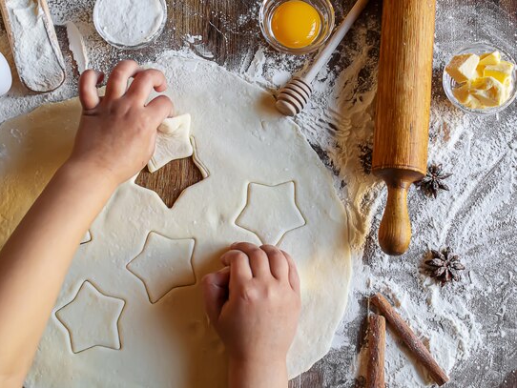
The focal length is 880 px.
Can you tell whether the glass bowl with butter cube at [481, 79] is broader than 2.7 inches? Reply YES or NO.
NO
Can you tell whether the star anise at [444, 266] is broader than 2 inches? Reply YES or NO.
NO
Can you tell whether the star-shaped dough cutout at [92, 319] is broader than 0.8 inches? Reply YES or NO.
YES
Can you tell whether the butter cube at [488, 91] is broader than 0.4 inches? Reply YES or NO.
YES
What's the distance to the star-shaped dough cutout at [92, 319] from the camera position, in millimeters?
610
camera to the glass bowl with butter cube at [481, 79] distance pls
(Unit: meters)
0.613
